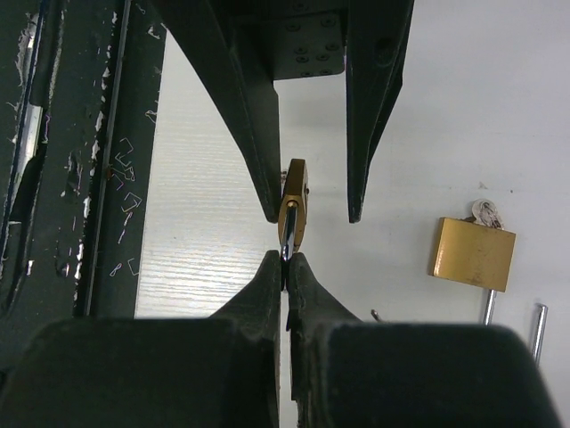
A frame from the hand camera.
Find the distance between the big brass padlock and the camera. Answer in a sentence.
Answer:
From where the picture was taken, the big brass padlock is about 10.0 inches away.
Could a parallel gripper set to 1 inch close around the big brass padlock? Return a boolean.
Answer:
False
